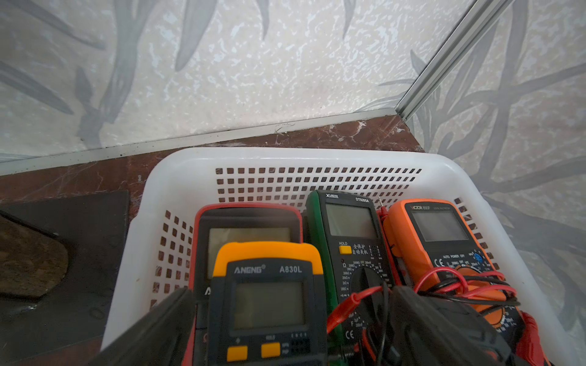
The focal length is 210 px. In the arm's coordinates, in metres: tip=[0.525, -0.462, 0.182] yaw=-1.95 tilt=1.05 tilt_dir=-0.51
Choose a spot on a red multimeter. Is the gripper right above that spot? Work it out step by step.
Red multimeter: at (247, 218)
Spot straight below the gripper: (279, 303)
Gap right in the picture ≈ -0.024 m
Gap up in the picture ≈ 0.056 m
Picture right, in the arm's axes = (cos(yaw), sin(yaw)) = (cos(-1.95), sin(-1.95)) = (-0.370, -0.929)
Picture up, in the arm's axes = (-sin(yaw), cos(yaw)) = (0.929, -0.370)
Move = gap right * picture right + gap up * picture up = -0.024 * (-0.370, -0.929) + 0.056 * (0.929, -0.370) = (0.061, 0.002) m
New position = tip + move = (0.525, -0.462) + (0.061, 0.002) = (0.586, -0.460) m
Length of the move = sqrt(0.061^2 + 0.002^2) = 0.061 m
Lined up (within 0.02 m)? 0.061 >= 0.02, so no
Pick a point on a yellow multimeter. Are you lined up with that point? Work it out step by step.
Yellow multimeter: at (268, 304)
Spot straight below the gripper: (279, 303)
Gap right in the picture ≈ -0.006 m
Gap up in the picture ≈ 0.000 m
Picture right, in the arm's axes = (cos(yaw), sin(yaw)) = (cos(-1.95), sin(-1.95)) = (-0.370, -0.929)
Picture up, in the arm's axes = (-sin(yaw), cos(yaw)) = (0.929, -0.370)
Move = gap right * picture right + gap up * picture up = -0.006 * (-0.370, -0.929) + 0.000 * (0.929, -0.370) = (0.002, 0.006) m
New position = tip + move = (0.525, -0.462) + (0.002, 0.006) = (0.527, -0.456) m
Length of the move = sqrt(0.002^2 + 0.006^2) = 0.006 m
Lined up (within 0.02 m)? 0.006 < 0.02, so yes
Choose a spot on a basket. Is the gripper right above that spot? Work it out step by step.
Basket: at (285, 158)
Spot straight below the gripper: (279, 303)
Gap right in the picture ≈ 0.008 m
Gap up in the picture ≈ 0.121 m
Picture right, in the arm's axes = (cos(yaw), sin(yaw)) = (cos(-1.95), sin(-1.95)) = (-0.370, -0.929)
Picture up, in the arm's axes = (-sin(yaw), cos(yaw)) = (0.929, -0.370)
Move = gap right * picture right + gap up * picture up = 0.008 * (-0.370, -0.929) + 0.121 * (0.929, -0.370) = (0.109, -0.052) m
New position = tip + move = (0.525, -0.462) + (0.109, -0.052) = (0.634, -0.514) m
Length of the move = sqrt(0.109^2 + (-0.052)^2) = 0.121 m
Lined up (within 0.02 m)? 0.121 >= 0.02, so no
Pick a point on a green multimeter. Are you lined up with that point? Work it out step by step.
Green multimeter: at (348, 221)
Spot straight below the gripper: (279, 303)
Gap right in the picture ≈ 0.085 m
Gap up in the picture ≈ 0.079 m
Picture right, in the arm's axes = (cos(yaw), sin(yaw)) = (cos(-1.95), sin(-1.95)) = (-0.370, -0.929)
Picture up, in the arm's axes = (-sin(yaw), cos(yaw)) = (0.929, -0.370)
Move = gap right * picture right + gap up * picture up = 0.085 * (-0.370, -0.929) + 0.079 * (0.929, -0.370) = (0.042, -0.108) m
New position = tip + move = (0.525, -0.462) + (0.042, -0.108) = (0.567, -0.570) m
Length of the move = sqrt(0.042^2 + (-0.108)^2) = 0.116 m
Lined up (within 0.02 m)? 0.116 >= 0.02, so no
